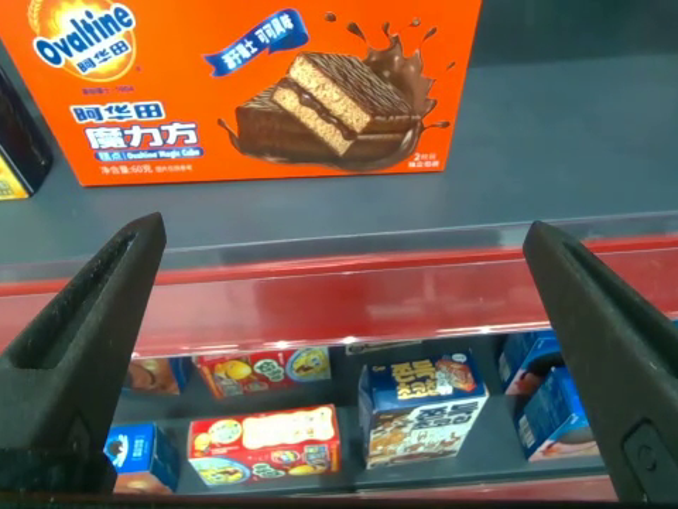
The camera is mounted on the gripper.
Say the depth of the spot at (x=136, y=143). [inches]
7.5 in
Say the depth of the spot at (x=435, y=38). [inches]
6.5 in
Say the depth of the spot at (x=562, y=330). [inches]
4.3 in
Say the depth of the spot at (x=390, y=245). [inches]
7.3 in
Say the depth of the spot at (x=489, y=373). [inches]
20.9 in
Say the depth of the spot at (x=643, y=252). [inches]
7.4 in
